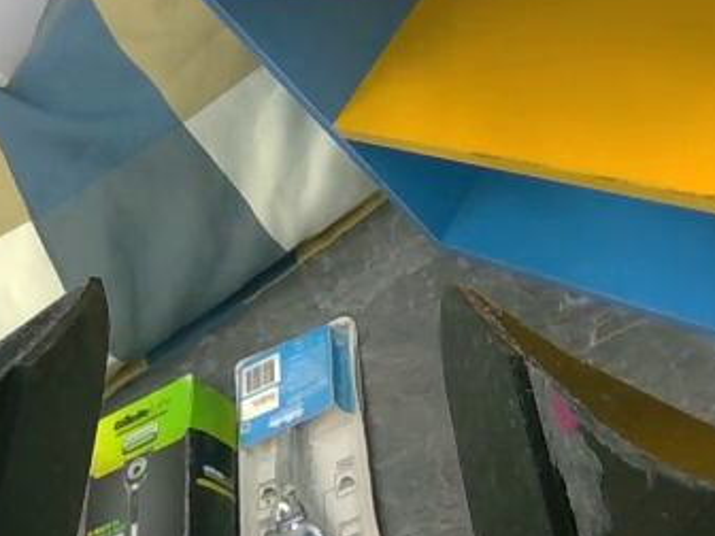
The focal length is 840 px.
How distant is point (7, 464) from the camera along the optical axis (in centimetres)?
9.3

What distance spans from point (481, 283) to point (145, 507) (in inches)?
10.40

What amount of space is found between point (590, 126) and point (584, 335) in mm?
157

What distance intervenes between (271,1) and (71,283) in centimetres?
30.2

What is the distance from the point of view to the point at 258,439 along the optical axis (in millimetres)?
572

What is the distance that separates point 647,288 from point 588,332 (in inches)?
1.67

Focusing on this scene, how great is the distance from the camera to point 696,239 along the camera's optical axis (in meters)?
0.478

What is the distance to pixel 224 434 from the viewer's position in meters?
0.590

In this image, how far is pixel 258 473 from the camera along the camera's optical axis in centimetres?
57.8

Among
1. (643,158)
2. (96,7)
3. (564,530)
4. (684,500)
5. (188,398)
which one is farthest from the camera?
(96,7)

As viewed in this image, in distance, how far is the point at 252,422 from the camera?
1.910ft

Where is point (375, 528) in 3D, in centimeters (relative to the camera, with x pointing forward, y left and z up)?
(50.4, -0.9, -15.1)

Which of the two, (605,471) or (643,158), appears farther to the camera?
(643,158)

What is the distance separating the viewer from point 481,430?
0.408 ft

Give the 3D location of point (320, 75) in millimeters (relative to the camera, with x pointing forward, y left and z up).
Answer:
(480, 22, 113)

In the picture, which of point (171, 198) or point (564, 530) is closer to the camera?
point (564, 530)

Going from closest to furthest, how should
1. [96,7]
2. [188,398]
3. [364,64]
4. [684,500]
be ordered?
1. [684,500]
2. [364,64]
3. [188,398]
4. [96,7]

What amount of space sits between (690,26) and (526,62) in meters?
0.080

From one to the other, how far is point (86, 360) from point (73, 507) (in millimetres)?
22

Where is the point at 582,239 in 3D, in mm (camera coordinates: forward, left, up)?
(521, -136, 19)

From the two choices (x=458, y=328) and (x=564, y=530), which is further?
(x=458, y=328)

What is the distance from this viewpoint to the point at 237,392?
607 millimetres

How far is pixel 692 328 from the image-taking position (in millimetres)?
461
